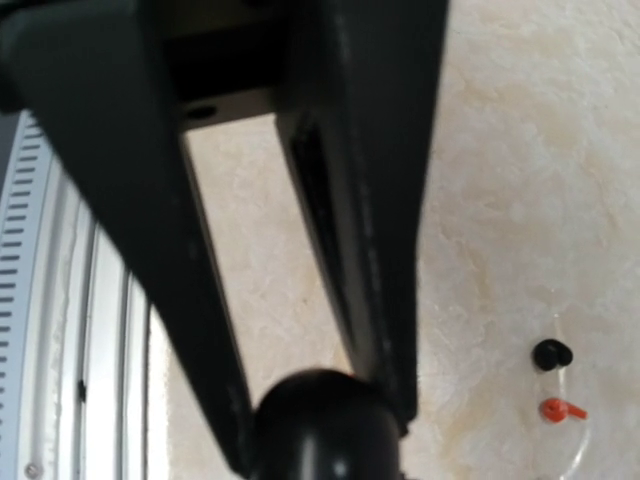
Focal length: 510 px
Does the gap between the lens and the spot at pixel <41, 193> exceed 0.23 m? Reply YES or NO.

YES

what depth is the spot at pixel <474, 138> at
I need it in meters. Reply in plain English.

About 0.405 m from the camera.

How long would a straight line from the spot at pixel <107, 346> to the spot at pixel <474, 138> be? I need it in meters. Reply in plain English.

approx 0.323 m

What is the depth value of the spot at pixel <310, 20>? I need it in meters. Reply in plain English.

Somewhere near 0.068 m.

what's the real distance the spot at pixel <58, 342> to the spot at pixel <41, 193>
I need it in meters. Reply in plain English.

Best guess: 0.122 m.

